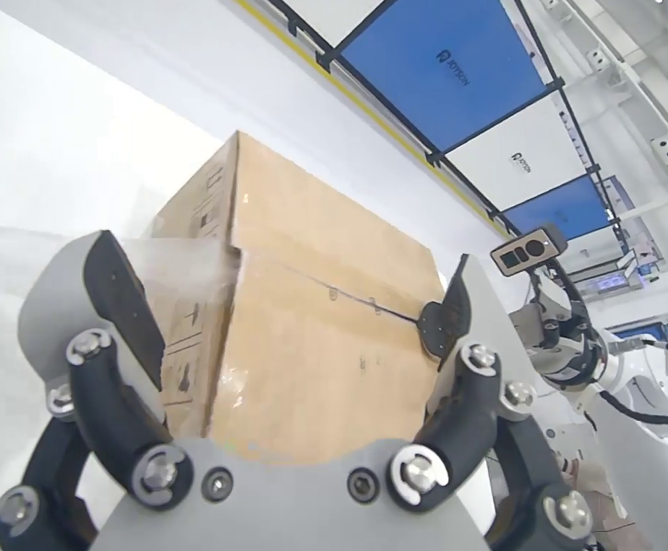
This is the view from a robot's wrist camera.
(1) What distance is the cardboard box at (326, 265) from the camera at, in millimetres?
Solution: Roughly 286 mm from the viewpoint.
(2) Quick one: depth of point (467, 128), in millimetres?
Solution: Roughly 3159 mm.
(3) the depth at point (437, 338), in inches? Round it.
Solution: Point (437, 338) sits about 14 in away.
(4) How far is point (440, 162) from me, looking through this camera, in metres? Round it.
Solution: Point (440, 162) sits about 3.54 m away.
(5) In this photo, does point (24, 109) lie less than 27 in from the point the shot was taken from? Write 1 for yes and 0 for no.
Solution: 1
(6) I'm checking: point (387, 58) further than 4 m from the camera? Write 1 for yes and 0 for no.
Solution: 0
